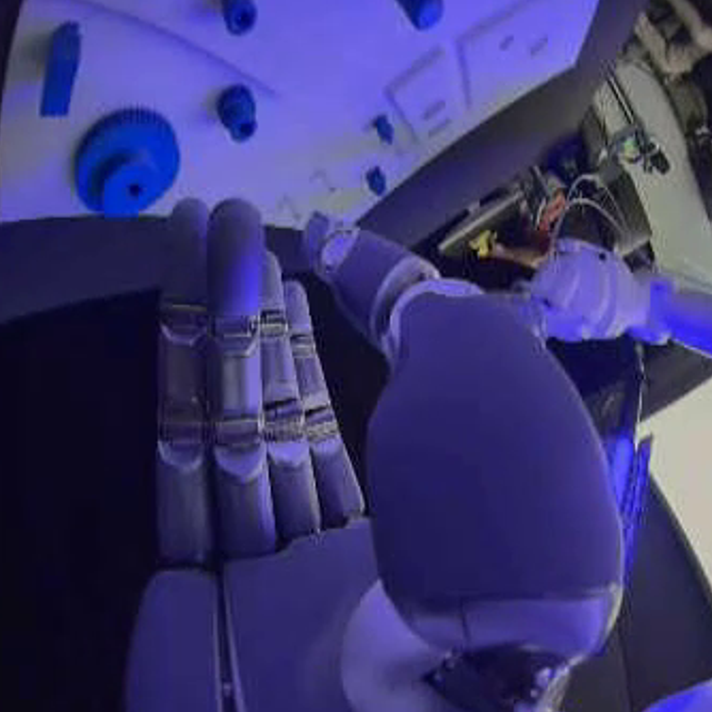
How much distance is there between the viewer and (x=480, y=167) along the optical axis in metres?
0.430

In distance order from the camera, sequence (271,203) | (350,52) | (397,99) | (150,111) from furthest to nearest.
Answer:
1. (271,203)
2. (397,99)
3. (350,52)
4. (150,111)

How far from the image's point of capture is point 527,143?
1.344ft

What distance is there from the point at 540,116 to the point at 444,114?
23.5 centimetres

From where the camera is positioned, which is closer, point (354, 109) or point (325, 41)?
point (325, 41)

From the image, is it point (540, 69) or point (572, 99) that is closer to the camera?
point (540, 69)

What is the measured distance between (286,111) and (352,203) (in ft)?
0.626

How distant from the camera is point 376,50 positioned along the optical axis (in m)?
0.145

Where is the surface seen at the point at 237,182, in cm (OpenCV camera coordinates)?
(-9.3, -10.9, 20.1)

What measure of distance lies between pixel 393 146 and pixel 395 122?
3.7 cm

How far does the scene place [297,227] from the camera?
0.325 m

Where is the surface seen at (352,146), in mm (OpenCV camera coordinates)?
(-4, -154, 239)

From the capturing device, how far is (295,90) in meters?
0.150

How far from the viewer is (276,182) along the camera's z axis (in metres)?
0.229

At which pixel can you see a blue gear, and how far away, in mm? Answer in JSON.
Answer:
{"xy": [126, 165], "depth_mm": 106}

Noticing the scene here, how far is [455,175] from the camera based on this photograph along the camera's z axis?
417 mm

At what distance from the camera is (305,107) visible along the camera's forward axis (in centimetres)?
16.9

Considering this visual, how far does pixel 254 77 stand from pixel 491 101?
0.847 feet
